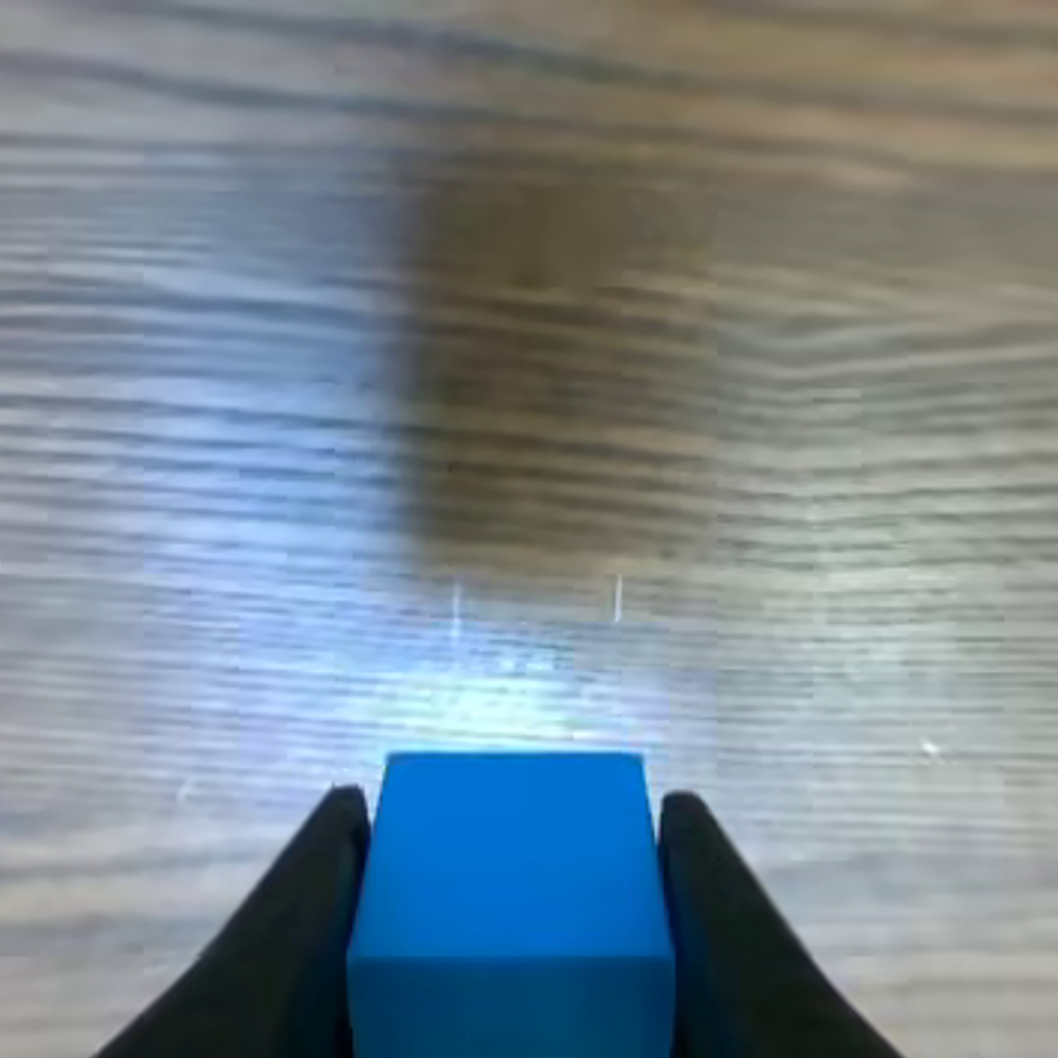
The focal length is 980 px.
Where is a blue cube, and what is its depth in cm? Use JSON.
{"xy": [509, 954], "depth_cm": 7.3}
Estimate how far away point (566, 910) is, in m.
0.08
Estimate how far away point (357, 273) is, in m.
0.14
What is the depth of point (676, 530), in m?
0.15
